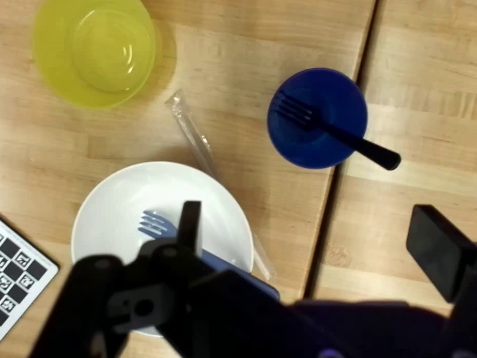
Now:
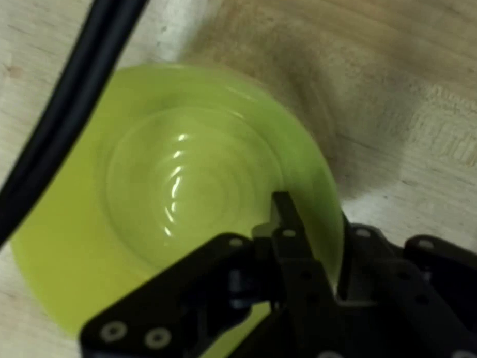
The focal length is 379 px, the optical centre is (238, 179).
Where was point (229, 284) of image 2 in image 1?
on the gripper
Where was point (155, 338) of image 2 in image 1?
on the gripper
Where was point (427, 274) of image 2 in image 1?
on the gripper
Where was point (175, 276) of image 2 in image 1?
on the gripper
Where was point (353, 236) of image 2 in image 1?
on the gripper
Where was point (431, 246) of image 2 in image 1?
on the gripper
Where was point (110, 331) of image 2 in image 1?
on the gripper
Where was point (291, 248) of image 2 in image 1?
on the gripper
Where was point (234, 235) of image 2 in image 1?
on the gripper
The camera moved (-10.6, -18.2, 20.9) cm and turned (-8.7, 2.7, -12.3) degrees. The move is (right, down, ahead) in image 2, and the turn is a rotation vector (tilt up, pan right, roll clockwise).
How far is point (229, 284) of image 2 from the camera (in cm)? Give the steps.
Match in image 1: it moves with the camera, so can't triangulate
Estimated depth ≈ 11.8 cm
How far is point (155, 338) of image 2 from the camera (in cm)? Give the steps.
Match in image 1: it moves with the camera, so can't triangulate
Estimated depth ≈ 8.5 cm
